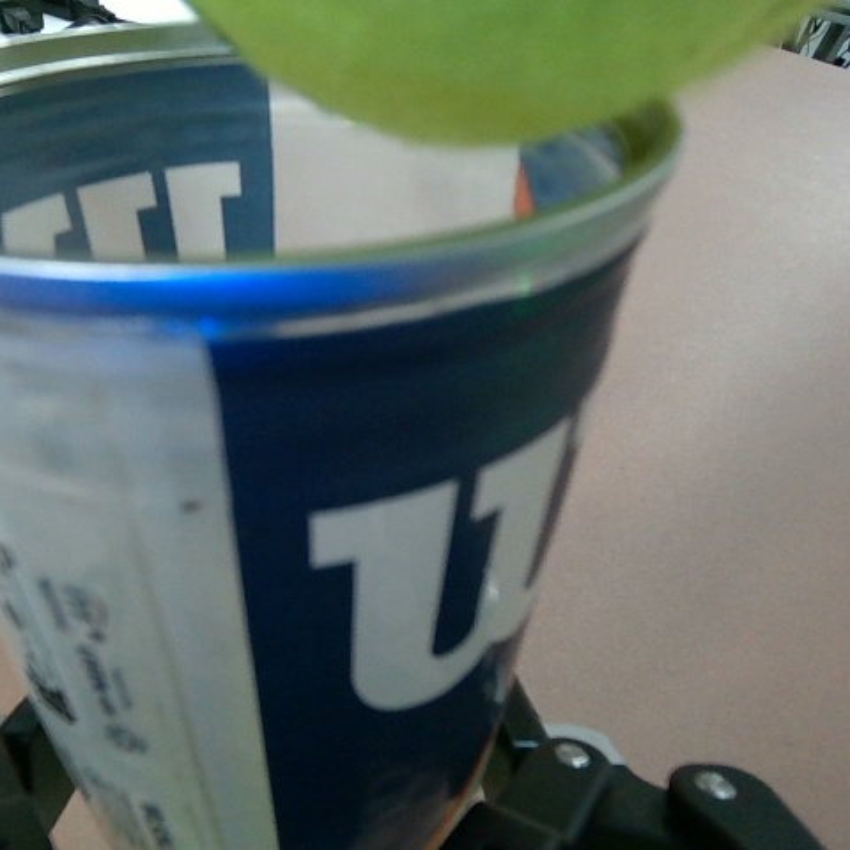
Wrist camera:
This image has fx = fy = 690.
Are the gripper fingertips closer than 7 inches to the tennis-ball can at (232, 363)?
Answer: yes
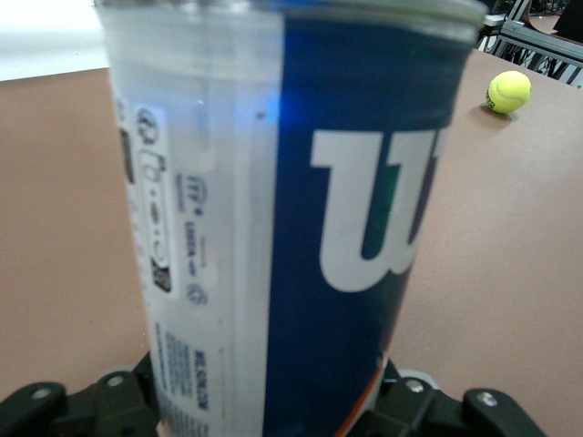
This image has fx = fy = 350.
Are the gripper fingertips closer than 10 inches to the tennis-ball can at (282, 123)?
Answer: yes
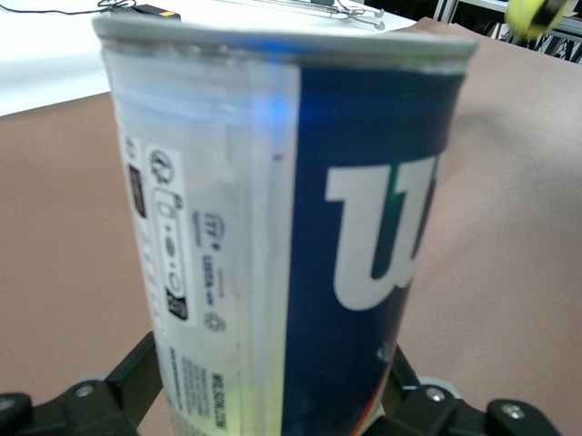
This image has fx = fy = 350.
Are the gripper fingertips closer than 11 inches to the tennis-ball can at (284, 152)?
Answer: yes
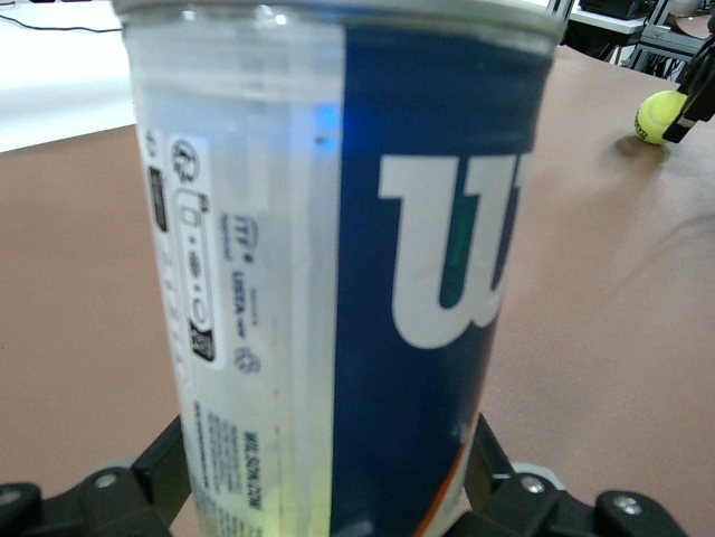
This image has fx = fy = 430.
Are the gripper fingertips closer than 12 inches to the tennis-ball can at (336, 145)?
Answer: yes
